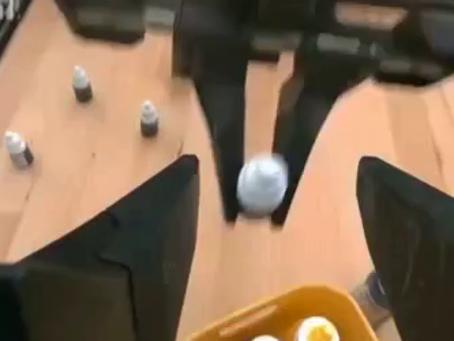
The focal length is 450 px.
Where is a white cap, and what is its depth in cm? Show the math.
Location: (261, 188)
Endpoints: (237, 185), (286, 185)
Span in pixels = 286 - 237 = 49 px
Physical span ~ 1.8 cm
Distance = focal length * physical span / span in pixels = 450 * 1.8 / 49 = 16.5 cm
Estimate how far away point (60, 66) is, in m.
0.538
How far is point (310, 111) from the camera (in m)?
0.187
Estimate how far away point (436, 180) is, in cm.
48.0
